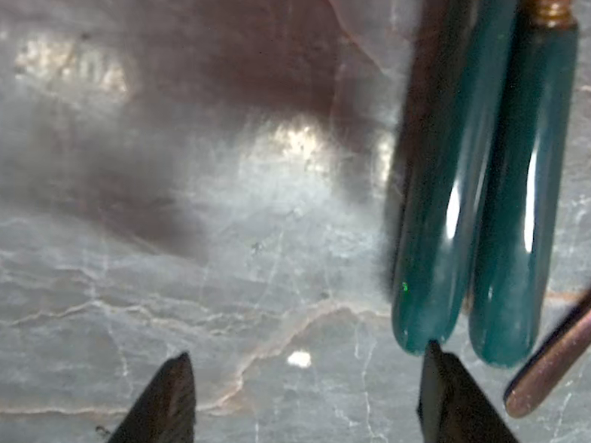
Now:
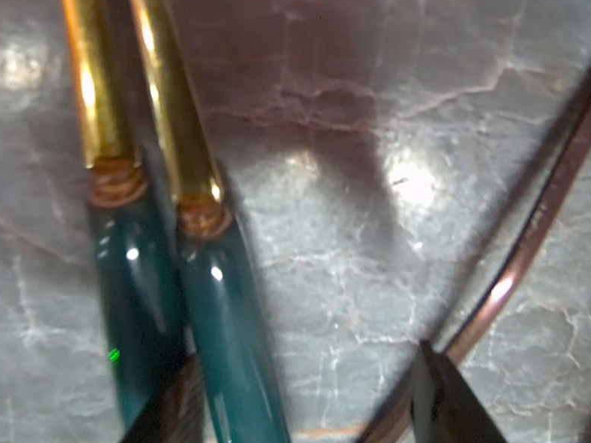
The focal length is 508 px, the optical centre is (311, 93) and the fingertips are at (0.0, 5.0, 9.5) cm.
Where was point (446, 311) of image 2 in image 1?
out of view
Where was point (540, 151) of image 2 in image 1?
out of view
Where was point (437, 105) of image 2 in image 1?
out of view
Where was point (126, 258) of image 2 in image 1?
[480, 44]
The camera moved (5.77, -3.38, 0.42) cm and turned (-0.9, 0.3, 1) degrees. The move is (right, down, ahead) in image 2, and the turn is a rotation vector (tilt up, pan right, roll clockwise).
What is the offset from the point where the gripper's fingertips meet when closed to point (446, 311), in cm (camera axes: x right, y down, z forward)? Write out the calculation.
Same point in image 1: out of view, so can't triangulate
Estimated depth ≈ 11.2 cm
Right of the camera ≈ 3.0 cm
Down from the camera ≈ 4.5 cm
From the fingertips = (right, down, depth) - fingertips = (3.0, 4.5, 11.2) - (0.0, 5.0, 9.5) = (3.0, -0.5, 1.7) cm
Between the fingers? no
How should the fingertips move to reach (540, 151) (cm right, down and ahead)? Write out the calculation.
Same point in image 1: out of view, so can't triangulate
Estimated depth ≈ 9.5 cm
Right of the camera = (x - centre x) × depth / focal length = (540 - 311) × 9.5 / 508 = 4.3 cm
Down from the camera = (y - centre y) × depth / focal length = (151 - 93) × 9.5 / 508 = 1.1 cm
From the fingertips = (right, down, depth) - fingertips = (4.3, 1.1, 9.5) - (0.0, 5.0, 9.5) = (4.3, -3.9, 0.0) cm
Between the fingers? no
